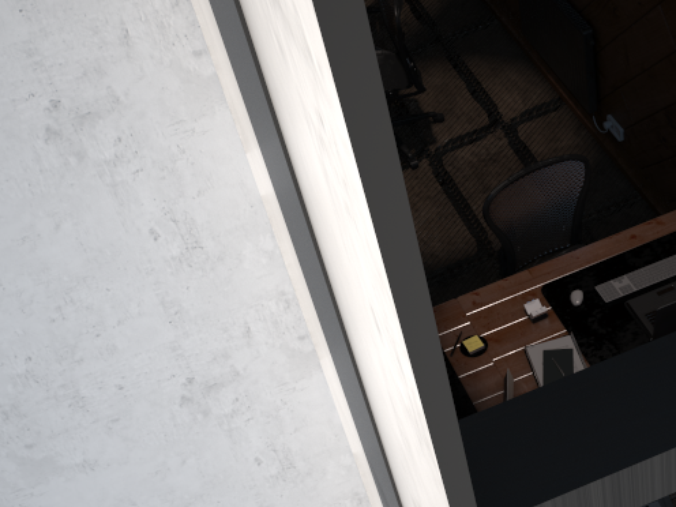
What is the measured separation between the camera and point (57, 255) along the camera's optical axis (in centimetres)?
108

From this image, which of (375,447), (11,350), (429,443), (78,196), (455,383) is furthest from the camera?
(455,383)

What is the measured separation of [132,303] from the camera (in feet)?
3.73

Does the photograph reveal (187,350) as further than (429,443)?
Yes

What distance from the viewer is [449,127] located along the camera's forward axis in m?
7.85

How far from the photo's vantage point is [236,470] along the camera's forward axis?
134 cm

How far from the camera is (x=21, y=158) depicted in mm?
1002

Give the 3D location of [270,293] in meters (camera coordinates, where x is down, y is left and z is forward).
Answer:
(0.04, 0.07, 1.18)

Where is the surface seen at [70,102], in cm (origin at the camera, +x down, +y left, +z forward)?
(-12, 22, 98)

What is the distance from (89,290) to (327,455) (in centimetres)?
39

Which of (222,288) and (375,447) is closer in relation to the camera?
(375,447)

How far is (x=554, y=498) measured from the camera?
0.89m

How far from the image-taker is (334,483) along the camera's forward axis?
141 cm

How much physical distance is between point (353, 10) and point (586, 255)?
5.38m

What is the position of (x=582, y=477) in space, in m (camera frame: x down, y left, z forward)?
(0.17, -0.18, 0.90)

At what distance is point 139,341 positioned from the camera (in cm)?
117

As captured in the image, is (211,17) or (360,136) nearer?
(360,136)

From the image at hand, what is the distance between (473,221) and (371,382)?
21.7ft

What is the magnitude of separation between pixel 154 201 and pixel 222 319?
0.55 feet

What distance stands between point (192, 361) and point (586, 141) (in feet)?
21.5

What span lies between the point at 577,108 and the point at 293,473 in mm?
6547

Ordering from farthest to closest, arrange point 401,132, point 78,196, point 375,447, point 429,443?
point 401,132 → point 78,196 → point 375,447 → point 429,443

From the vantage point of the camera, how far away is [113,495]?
1.30 metres
